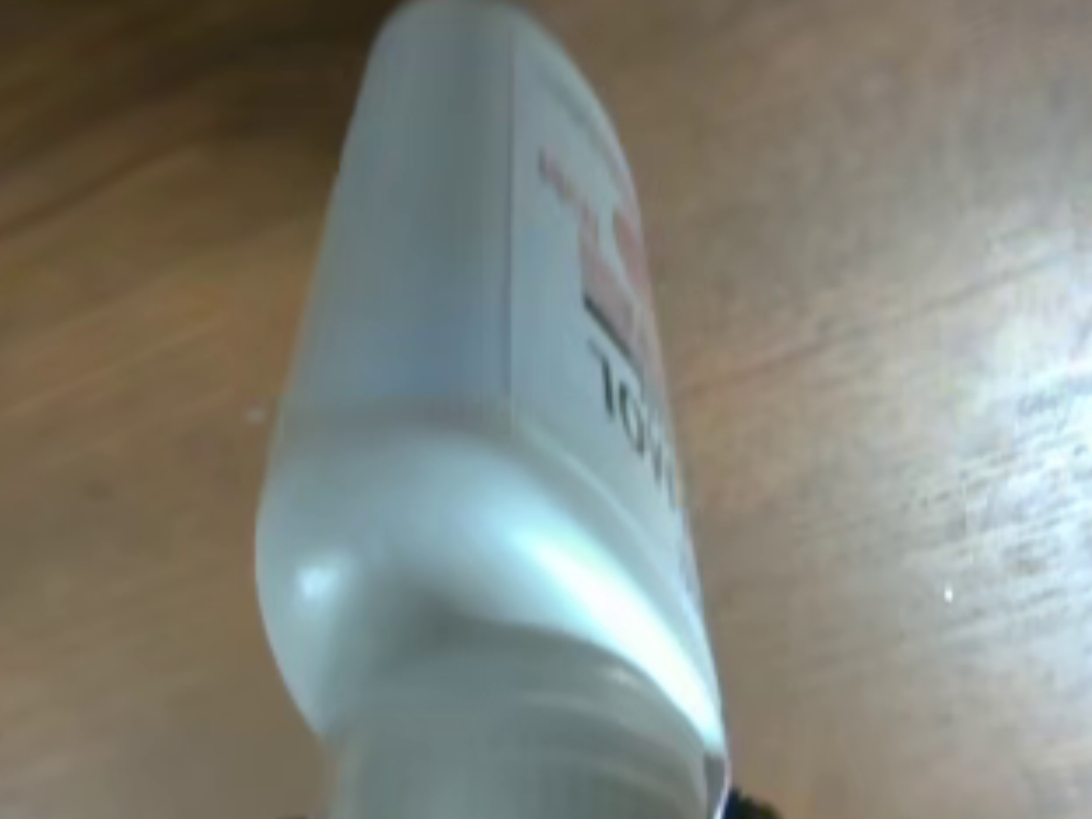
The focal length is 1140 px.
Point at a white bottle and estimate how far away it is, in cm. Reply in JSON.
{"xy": [477, 589], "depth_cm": 8.7}
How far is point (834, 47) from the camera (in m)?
0.180
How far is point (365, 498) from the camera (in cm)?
8.9
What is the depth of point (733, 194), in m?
0.191
